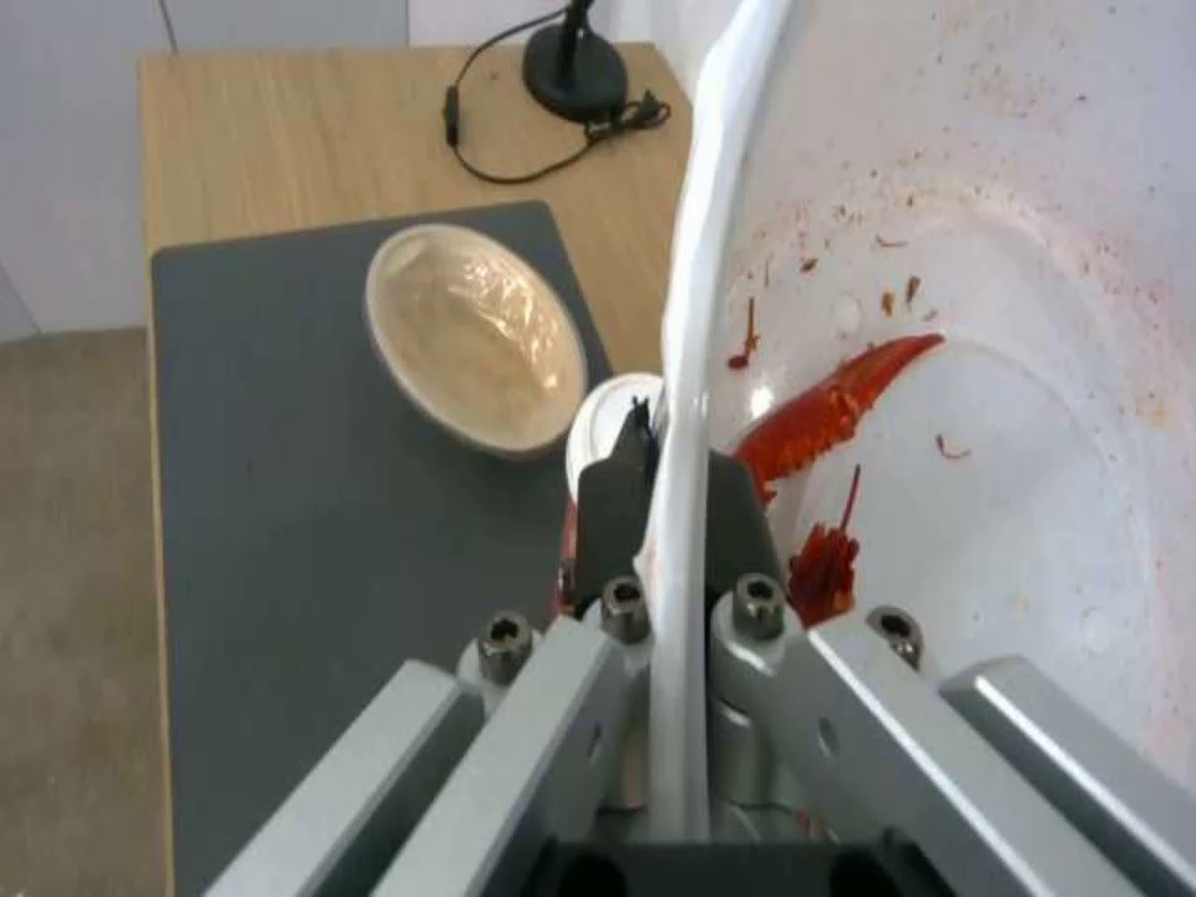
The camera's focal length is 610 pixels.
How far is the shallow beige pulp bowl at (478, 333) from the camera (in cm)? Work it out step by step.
Actual size ~ 15.1 cm
Opposite edges: (412, 400), (538, 274)
Size in pixels = sqrt((538 - 412)**2 + (400 - 274)**2) = 178 px
Distance from the camera = focal length * actual size / size in pixels = 610 * 15.1 / 178 = 51.7 cm
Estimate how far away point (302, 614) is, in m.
0.450
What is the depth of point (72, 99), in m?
1.051
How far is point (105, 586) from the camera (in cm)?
110.9
